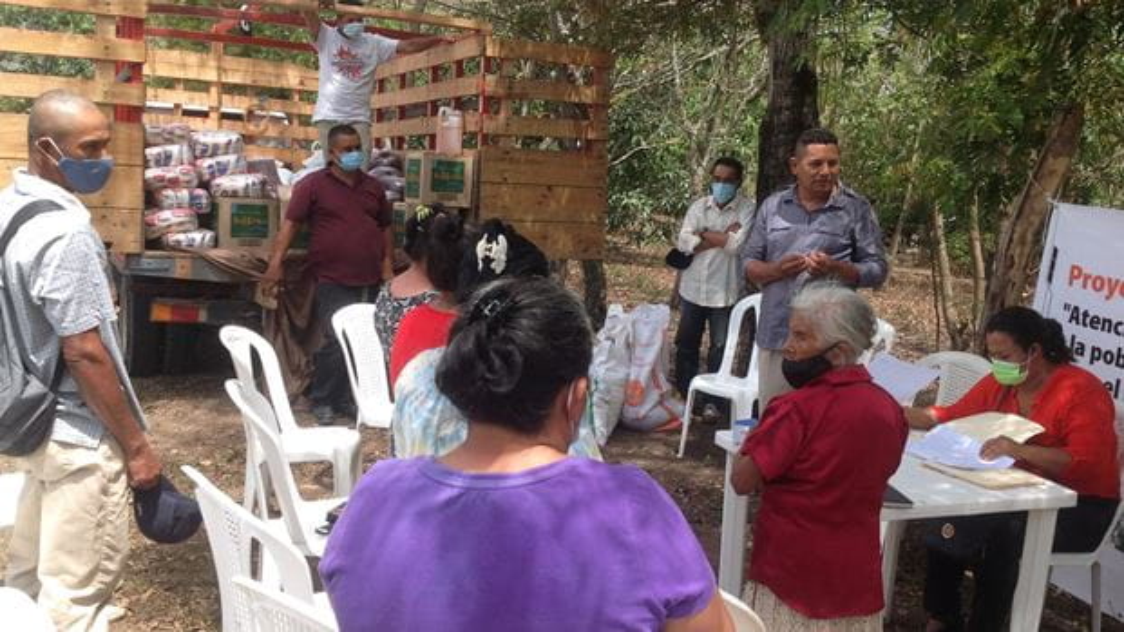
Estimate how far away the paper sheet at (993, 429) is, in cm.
361.9
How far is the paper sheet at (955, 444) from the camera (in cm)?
358.8
